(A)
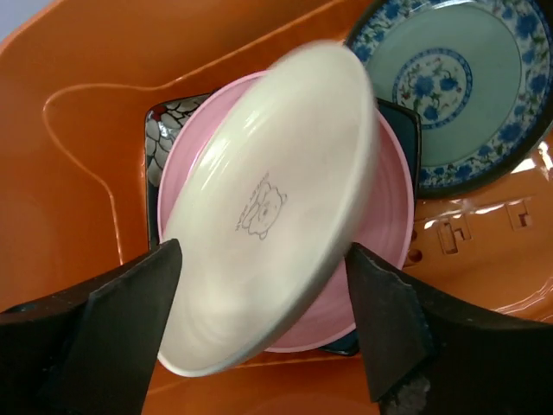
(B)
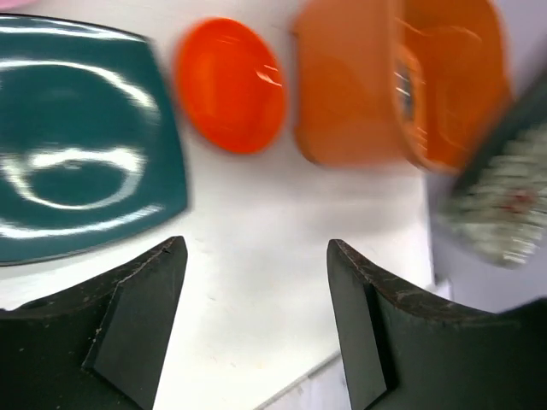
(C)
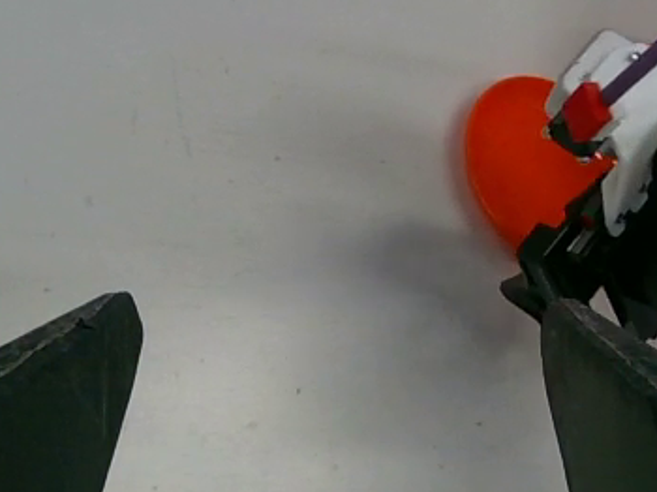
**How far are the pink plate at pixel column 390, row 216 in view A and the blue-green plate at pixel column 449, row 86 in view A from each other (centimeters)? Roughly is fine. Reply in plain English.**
My estimate is 10 cm.

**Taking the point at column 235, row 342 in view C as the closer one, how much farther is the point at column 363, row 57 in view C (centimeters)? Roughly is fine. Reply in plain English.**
The gap is 10 cm.

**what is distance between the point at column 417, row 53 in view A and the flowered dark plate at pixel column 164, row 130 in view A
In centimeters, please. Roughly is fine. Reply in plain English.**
~21 cm

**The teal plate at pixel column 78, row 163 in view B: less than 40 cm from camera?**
yes

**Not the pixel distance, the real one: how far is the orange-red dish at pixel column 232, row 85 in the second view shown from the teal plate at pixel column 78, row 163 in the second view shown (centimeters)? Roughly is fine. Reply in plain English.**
The distance is about 19 cm.

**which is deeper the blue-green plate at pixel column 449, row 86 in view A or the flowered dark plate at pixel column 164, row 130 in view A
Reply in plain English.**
The flowered dark plate is further.

